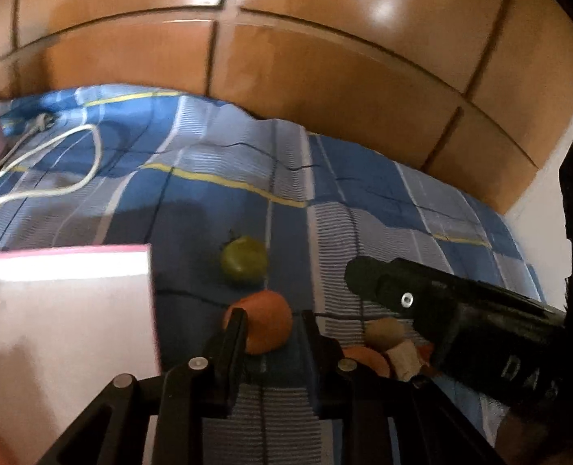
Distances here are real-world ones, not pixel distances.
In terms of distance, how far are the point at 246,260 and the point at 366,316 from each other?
10.2cm

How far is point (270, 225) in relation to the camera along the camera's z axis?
0.211m

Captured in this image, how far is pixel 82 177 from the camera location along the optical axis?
0.597 feet

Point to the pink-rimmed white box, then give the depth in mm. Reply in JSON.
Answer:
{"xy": [57, 252], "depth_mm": 108}

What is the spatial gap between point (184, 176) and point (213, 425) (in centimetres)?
19.2

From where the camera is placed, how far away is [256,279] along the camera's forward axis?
0.162m

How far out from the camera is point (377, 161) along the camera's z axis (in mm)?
339

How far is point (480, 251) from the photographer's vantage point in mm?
287

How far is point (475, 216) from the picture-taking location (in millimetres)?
357

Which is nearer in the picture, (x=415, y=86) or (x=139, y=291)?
(x=139, y=291)

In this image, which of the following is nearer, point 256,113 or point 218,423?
point 218,423

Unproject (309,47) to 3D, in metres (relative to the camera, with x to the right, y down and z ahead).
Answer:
(0.034, -0.243, 0.261)

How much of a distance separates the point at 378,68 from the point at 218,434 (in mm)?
422

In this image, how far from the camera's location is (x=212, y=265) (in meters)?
0.169

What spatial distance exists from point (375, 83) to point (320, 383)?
0.371 m

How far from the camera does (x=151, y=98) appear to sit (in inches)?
10.24

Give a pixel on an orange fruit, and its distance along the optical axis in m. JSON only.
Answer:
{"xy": [267, 325], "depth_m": 0.133}

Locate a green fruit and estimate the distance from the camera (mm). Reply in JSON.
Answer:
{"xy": [243, 259], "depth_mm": 156}

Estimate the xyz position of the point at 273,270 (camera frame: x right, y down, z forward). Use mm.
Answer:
(-9, 29, 185)
